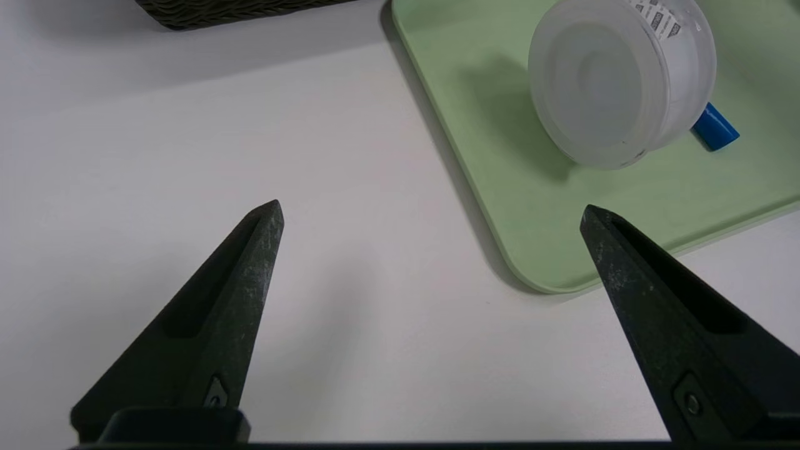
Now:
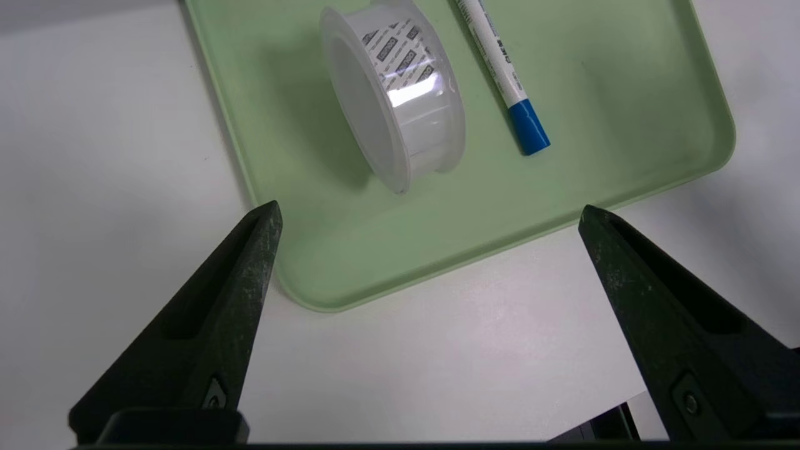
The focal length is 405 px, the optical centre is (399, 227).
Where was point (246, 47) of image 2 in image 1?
[448, 71]
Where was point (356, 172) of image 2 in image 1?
[556, 166]
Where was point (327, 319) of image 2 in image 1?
[553, 305]
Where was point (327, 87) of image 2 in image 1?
[519, 99]
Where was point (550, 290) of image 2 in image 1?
[778, 280]
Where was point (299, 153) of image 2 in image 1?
[504, 151]
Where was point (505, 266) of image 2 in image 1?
[721, 255]
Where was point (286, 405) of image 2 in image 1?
[526, 397]
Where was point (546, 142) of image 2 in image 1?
[734, 135]
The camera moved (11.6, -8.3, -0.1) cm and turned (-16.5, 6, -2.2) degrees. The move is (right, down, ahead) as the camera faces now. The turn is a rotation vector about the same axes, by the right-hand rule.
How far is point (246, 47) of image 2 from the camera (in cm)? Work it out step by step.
In image 1: (448, 71)
Lens distortion: small
With the camera's turn undone = (448, 71) rotated by (16.5, -6, 2.2) degrees = (419, -81)
Shift in x = 419 − 246 = 173 px
Pixels from centre = 419 − 399 = 20 px
Depth = (focal length × move right − pixels from centre × move ahead) ÷ shift = (405 × 11.6 − 20 × (-0.1)) ÷ 173 = (4698 − (-2)) ÷ 173 = 4700 ÷ 173 = 27.2 cm
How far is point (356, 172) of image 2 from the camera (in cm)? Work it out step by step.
In image 1: (556, 166)
Lens distortion: small
With the camera's turn undone = (556, 166) rotated by (16.5, -6, 2.2) degrees = (525, 48)
Shift in x = 525 − 356 = 169 px
Pixels from centre = 525 − 399 = 126 px
Depth = (focal length × move right − pixels from centre × move ahead) ÷ shift = (405 × 11.6 − 126 × (-0.1)) ÷ 169 = (4698 − (-12.6)) ÷ 169 = 4710.6 ÷ 169 = 27.9 cm
